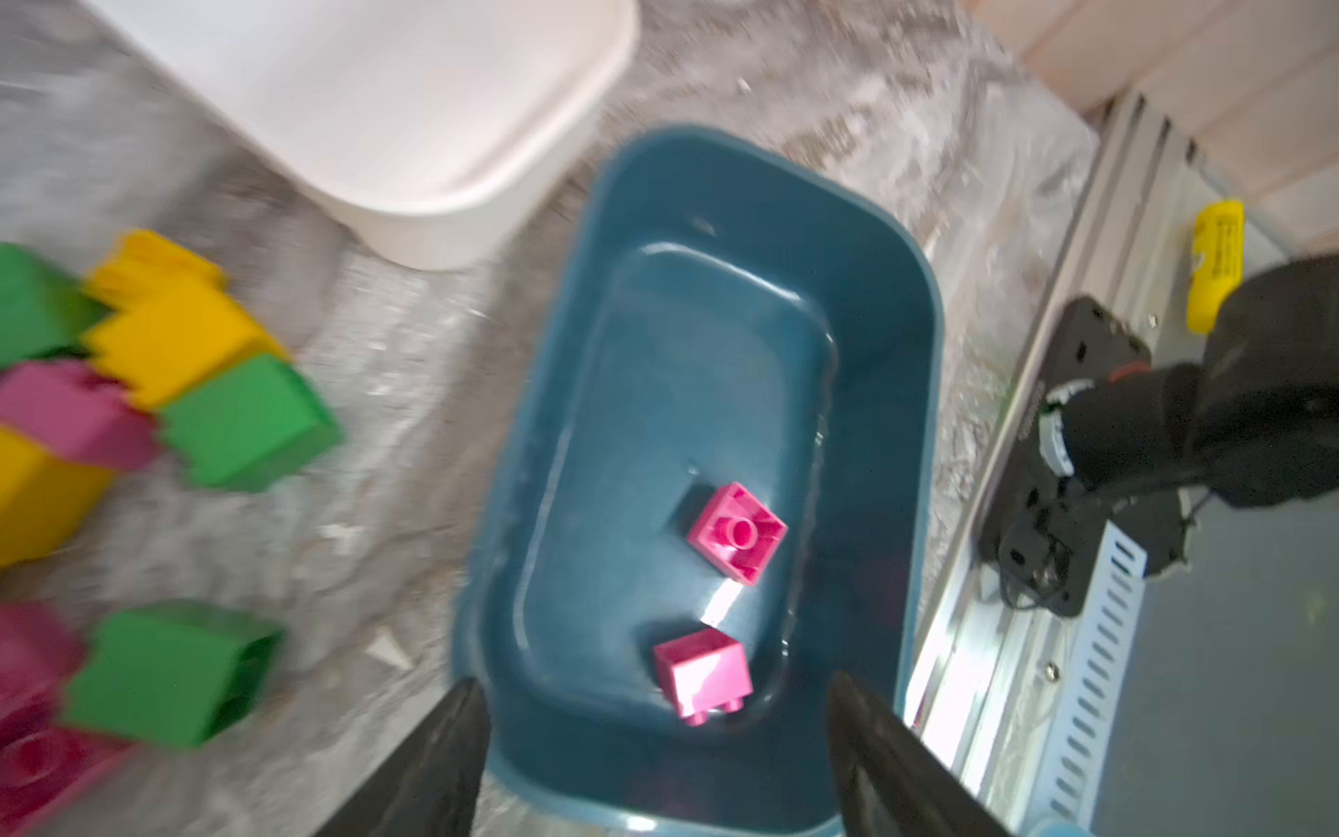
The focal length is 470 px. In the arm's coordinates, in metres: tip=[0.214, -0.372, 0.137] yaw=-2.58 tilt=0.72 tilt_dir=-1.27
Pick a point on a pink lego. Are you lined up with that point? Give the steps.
Pink lego: at (736, 533)
Spot straight below the gripper: (589, 618)
Error right in the image: about 0.067 m
Error up in the image: about 0.035 m
Image right, in the arm's axes = (cos(yaw), sin(yaw)) = (cos(-2.58), sin(-2.58)) = (-0.846, -0.533)
Image up, in the arm's axes = (-sin(yaw), cos(yaw)) = (0.533, -0.846)
Move = error right * image right + error up * image up = 0.067 * (-0.846, -0.533) + 0.035 * (0.533, -0.846) = (-0.038, -0.065) m
New position = tip + move = (0.214, -0.372) + (-0.038, -0.065) = (0.176, -0.437) m
Distance to move = sqrt((-0.038)^2 + (-0.065)^2) = 0.075 m
Lined up (within 0.02 m)? 0.075 >= 0.02, so no
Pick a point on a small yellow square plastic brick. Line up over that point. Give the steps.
Small yellow square plastic brick: at (188, 333)
Spot straight below the gripper: (589, 618)
Error right in the image: about -0.151 m
Error up in the image: about 0.101 m
Image right, in the arm's axes = (cos(yaw), sin(yaw)) = (cos(-2.58), sin(-2.58)) = (-0.846, -0.533)
Image up, in the arm's axes = (-sin(yaw), cos(yaw)) = (0.533, -0.846)
Move = error right * image right + error up * image up = -0.151 * (-0.846, -0.533) + 0.101 * (0.533, -0.846) = (0.182, -0.005) m
New position = tip + move = (0.214, -0.372) + (0.182, -0.005) = (0.396, -0.377) m
Distance to move = sqrt(0.182^2 + (-0.005)^2) = 0.182 m
Lined up before moving (within 0.02 m)? 0.182 >= 0.02, so no
